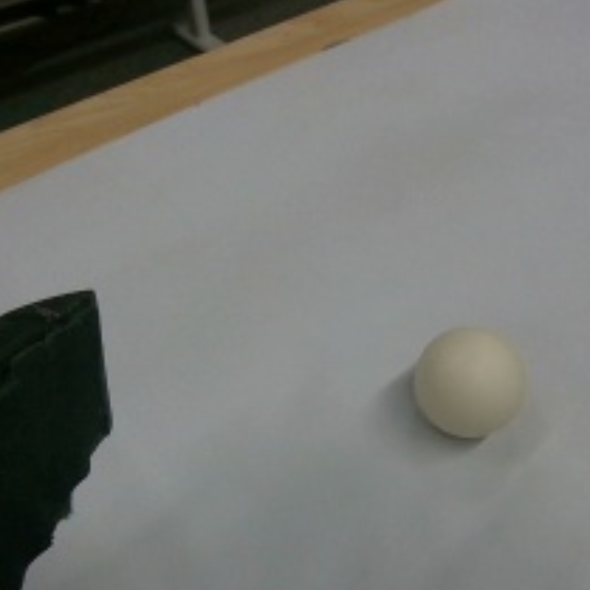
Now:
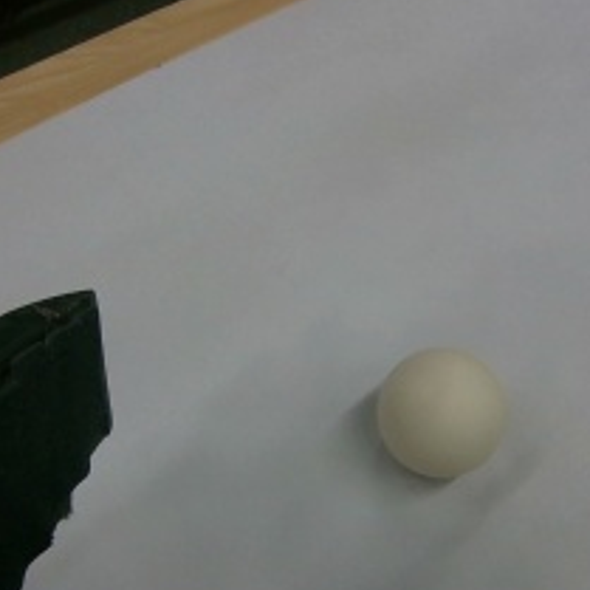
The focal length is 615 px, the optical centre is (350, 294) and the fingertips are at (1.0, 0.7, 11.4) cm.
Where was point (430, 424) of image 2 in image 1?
[461, 387]
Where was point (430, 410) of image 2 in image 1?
[461, 375]
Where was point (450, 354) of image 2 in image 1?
[476, 331]
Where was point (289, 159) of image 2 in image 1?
[314, 185]
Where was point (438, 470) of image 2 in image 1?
[469, 429]
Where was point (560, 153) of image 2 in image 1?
[558, 182]
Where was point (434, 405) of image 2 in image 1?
[465, 371]
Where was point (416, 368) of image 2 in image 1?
[447, 341]
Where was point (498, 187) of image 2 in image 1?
[504, 209]
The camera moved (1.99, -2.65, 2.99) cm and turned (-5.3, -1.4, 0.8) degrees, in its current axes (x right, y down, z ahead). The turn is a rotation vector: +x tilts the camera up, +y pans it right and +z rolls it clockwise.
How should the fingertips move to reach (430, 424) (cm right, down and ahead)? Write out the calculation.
Match in image 1: (461, 387)
Lens distortion: small
Without the rotation = (461, 387) rotated by (5.3, 1.4, -0.8) degrees = (476, 328)
Shift in y = 328 - 424 = -96 px
Pixels from centre = 328 - 294 = 34 px
Depth = (focal length * move down - pixels from centre * move ahead) / shift = (615 * (-2.65) - 34 * 2.99) / (-96) = (-1629.75 - 101.66) / (-96) = -1731.41 / (-96) = 18.0 cm
Right of the camera = (x - centre x) * depth / focal length = (430 - 350) * 18.0 / 615 = 2.3 cm
Down from the camera = (y - centre y) * depth / focal length = (424 - 294) * 18.0 / 615 = 3.8 cm
From the fingertips = (right, down, depth) - fingertips = (2.3, 3.8, 18.0) - (1.0, 0.7, 11.4) = (1.3, 3.1, 6.6) cm
Between the fingers? no
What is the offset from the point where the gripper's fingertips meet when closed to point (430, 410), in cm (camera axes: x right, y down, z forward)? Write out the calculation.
Match in image 1: (461, 375)
Lens distortion: small
Without the rotation = (461, 375) rotated by (5.3, 1.4, -0.8) degrees = (476, 316)
Shift in y = 316 - 410 = -94 px
Pixels from centre = 316 - 294 = 22 px
Depth = (focal length * move down - pixels from centre * move ahead) / shift = (615 * (-2.65) - 22 * 2.99) / (-94) = (-1629.75 - 65.78) / (-94) = -1695.53 / (-94) = 18.0 cm
Right of the camera = (x - centre x) * depth / focal length = (430 - 350) * 18.0 / 615 = 2.3 cm
Down from the camera = (y - centre y) * depth / focal length = (410 - 294) * 18.0 / 615 = 3.4 cm
From the fingertips = (right, down, depth) - fingertips = (2.3, 3.4, 18.0) - (1.0, 0.7, 11.4) = (1.3, 2.7, 6.6) cm
Between the fingers? no
